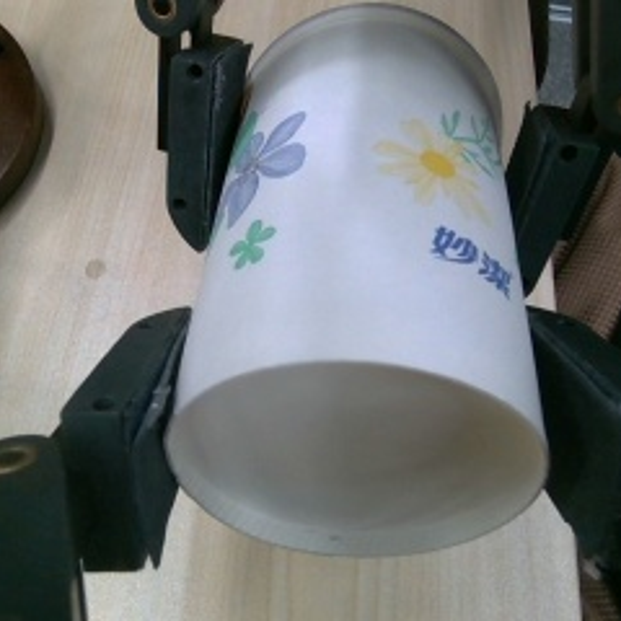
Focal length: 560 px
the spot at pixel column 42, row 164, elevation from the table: 0 mm
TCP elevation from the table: 56 mm
